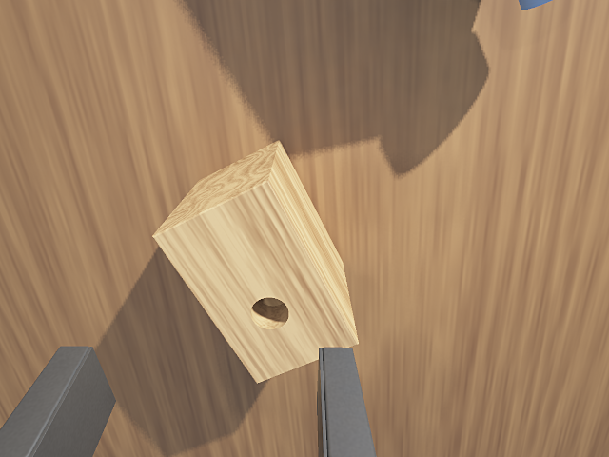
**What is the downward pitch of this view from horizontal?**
67°

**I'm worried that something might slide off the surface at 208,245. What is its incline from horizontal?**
0°

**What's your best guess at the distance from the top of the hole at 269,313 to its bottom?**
15 millimetres

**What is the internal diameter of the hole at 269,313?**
13 millimetres

